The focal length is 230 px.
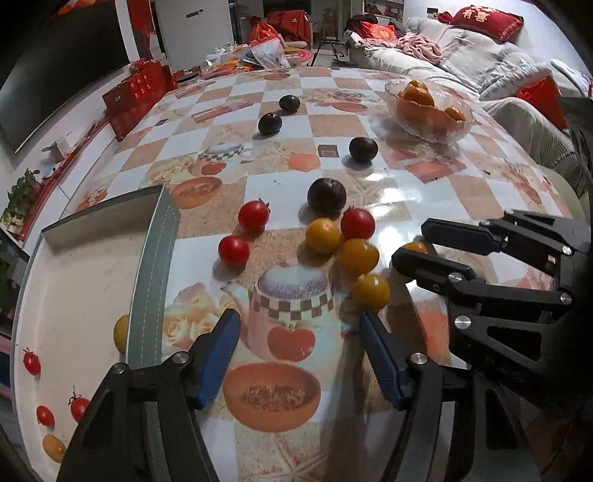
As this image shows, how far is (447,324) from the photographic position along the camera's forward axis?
4.69 inches

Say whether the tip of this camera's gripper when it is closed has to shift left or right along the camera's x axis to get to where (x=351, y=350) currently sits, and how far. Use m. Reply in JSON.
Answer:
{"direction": "right", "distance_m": 0.029}

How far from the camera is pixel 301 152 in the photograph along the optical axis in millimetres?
211

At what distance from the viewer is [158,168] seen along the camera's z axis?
217 millimetres

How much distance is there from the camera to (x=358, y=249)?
0.13m

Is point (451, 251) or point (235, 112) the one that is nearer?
point (451, 251)

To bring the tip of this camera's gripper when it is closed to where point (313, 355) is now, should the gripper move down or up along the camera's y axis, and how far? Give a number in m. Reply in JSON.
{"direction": "down", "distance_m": 0.021}

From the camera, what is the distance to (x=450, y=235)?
12.8 centimetres

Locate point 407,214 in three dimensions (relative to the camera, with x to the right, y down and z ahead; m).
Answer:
(0.086, -0.031, 0.165)

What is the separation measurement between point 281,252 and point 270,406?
0.10 m

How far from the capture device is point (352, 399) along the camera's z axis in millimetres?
102

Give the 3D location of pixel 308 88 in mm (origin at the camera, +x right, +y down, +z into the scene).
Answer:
(17, -289, 322)

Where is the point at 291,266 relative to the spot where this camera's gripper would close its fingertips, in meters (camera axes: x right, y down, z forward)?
(-0.004, -0.026, 0.015)

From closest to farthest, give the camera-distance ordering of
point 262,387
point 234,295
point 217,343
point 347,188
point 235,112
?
point 217,343 < point 262,387 < point 234,295 < point 347,188 < point 235,112

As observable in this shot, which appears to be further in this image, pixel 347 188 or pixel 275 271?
pixel 347 188

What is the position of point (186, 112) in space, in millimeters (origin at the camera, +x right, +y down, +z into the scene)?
(-193, -242, 303)

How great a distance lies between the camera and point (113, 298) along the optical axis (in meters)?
0.13

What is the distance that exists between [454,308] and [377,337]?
1.45 inches

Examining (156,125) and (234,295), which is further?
(156,125)

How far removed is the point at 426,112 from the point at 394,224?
0.491 feet

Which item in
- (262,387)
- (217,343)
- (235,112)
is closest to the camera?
(217,343)

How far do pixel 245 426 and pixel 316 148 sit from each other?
238 mm

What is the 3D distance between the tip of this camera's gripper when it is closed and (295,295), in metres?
0.01

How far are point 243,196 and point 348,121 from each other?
173mm

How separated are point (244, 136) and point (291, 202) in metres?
0.13

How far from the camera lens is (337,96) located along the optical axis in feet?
0.98

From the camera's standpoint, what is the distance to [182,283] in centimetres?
14.1
